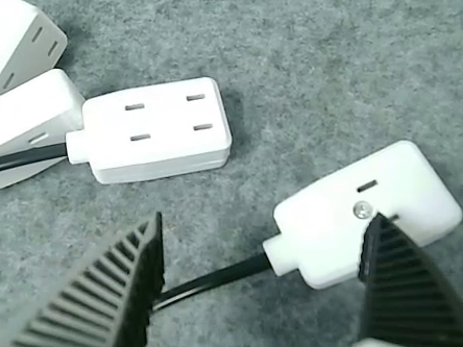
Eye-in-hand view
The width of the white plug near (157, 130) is 3.4 centimetres.
